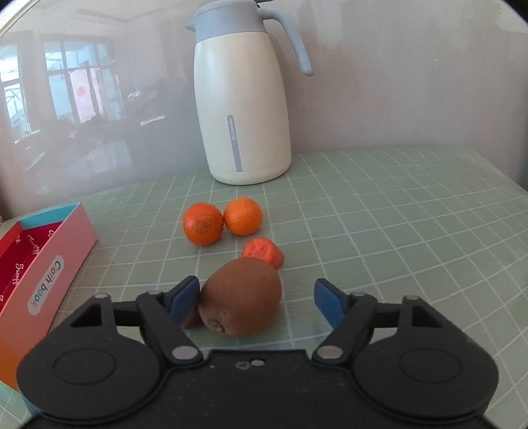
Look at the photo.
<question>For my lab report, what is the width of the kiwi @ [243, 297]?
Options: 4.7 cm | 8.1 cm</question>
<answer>4.7 cm</answer>
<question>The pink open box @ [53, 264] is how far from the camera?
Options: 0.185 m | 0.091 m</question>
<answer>0.185 m</answer>
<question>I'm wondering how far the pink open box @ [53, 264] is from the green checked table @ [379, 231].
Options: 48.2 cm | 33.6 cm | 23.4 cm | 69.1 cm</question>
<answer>33.6 cm</answer>
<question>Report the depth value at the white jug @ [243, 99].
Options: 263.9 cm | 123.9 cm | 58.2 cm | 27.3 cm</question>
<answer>27.3 cm</answer>
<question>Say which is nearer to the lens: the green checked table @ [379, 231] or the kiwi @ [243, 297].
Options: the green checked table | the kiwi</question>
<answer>the kiwi</answer>
